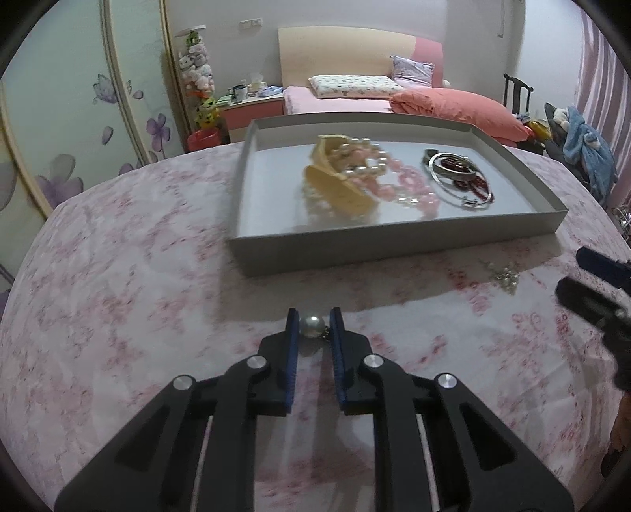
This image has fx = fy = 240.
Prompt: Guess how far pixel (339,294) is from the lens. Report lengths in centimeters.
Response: 14.0 cm

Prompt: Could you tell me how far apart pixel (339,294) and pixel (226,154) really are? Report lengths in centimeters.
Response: 22.8 cm

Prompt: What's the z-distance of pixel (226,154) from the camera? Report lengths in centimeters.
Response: 26.5 cm

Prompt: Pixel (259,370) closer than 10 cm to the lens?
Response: yes

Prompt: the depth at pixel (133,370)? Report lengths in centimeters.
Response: 10.5 cm

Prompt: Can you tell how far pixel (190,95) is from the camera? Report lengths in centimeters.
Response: 138.5 cm

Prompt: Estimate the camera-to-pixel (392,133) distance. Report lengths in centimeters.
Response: 27.3 cm

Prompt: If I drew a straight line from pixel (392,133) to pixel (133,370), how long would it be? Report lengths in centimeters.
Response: 35.4 cm

